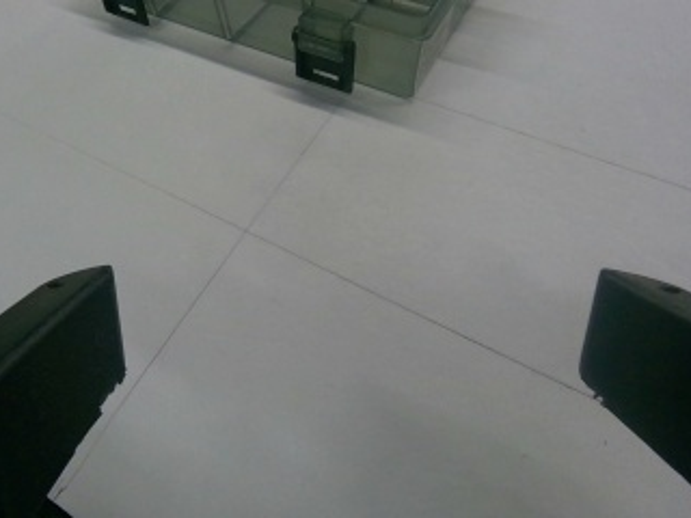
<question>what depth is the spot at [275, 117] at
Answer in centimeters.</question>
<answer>20.8 centimeters</answer>
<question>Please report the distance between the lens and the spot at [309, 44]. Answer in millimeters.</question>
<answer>191 millimeters</answer>
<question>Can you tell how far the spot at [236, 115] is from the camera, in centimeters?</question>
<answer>20.9 centimeters</answer>
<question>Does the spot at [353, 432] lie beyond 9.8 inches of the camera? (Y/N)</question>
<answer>N</answer>
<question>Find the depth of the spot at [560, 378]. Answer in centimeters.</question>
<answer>15.5 centimeters</answer>
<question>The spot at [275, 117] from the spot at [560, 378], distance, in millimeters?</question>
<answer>152 millimeters</answer>
